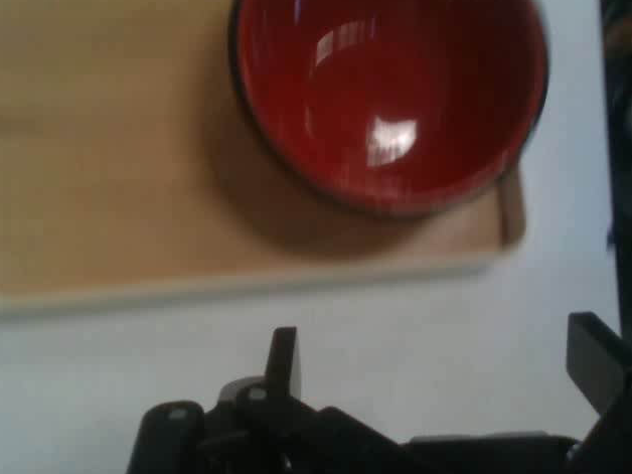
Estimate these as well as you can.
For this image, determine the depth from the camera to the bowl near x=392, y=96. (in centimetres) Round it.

33

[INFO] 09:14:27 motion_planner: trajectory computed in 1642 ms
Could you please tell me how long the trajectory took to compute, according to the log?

1642 ms

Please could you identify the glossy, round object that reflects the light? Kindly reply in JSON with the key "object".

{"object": "bowl"}

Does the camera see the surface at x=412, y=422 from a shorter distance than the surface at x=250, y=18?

No

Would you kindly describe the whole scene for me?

A shiny bowl, red on the inside with a dark rim, sits near the corner of a light wooden tray or board on a white surface. Black gripper fingers reach in from the bottom of the view, and there is a dark area along the right edge. The picture is somewhat blurry.

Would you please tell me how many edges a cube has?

12 edges

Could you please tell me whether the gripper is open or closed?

It is open.

